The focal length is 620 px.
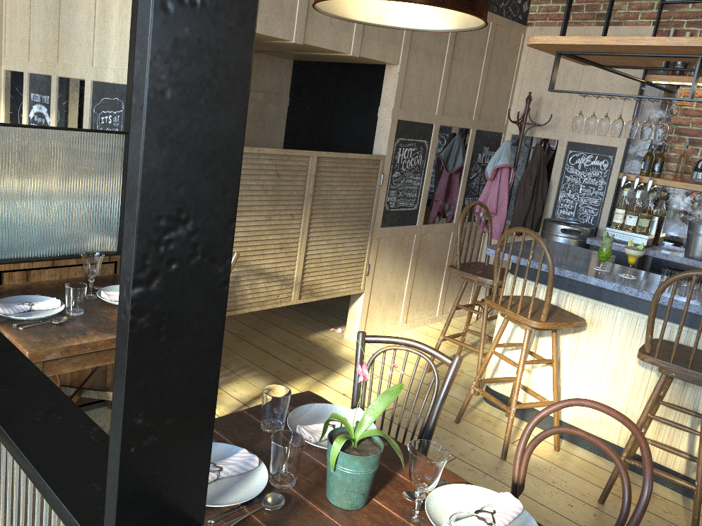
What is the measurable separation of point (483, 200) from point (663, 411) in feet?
7.64

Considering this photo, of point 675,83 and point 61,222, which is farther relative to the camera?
point 675,83

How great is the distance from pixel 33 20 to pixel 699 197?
455cm

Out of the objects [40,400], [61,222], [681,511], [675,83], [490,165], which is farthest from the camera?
[490,165]

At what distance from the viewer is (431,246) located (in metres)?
5.08

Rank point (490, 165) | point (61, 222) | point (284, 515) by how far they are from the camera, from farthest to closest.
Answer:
point (490, 165)
point (61, 222)
point (284, 515)

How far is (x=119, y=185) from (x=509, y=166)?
10.5 ft

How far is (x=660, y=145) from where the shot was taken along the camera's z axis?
4.71m

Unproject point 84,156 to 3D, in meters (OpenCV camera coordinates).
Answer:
(-1.23, -0.49, 2.77)

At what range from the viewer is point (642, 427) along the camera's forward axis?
3268 mm

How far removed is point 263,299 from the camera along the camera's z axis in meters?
3.83

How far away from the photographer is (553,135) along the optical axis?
520 centimetres

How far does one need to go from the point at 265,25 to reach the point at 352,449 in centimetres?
254

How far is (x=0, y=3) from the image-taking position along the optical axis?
382 centimetres

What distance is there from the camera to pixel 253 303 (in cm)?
378

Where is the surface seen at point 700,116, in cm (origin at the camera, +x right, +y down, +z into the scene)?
(241, -102, 453)

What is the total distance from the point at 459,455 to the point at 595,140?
9.51 feet

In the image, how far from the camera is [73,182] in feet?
9.07

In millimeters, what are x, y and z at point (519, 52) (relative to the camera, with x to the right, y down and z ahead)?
(1387, -1752, 5285)

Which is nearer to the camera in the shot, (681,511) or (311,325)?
(681,511)

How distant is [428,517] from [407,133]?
3314 millimetres

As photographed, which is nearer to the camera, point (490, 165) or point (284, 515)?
point (284, 515)

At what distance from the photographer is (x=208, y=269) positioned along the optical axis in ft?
0.90
